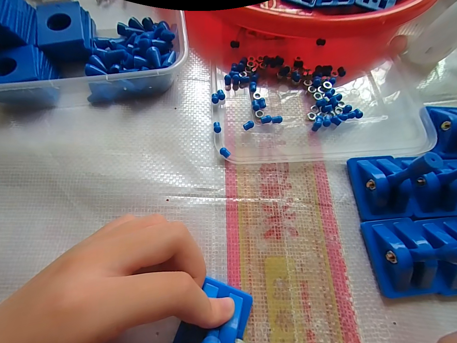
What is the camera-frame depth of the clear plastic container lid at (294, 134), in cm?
16.6
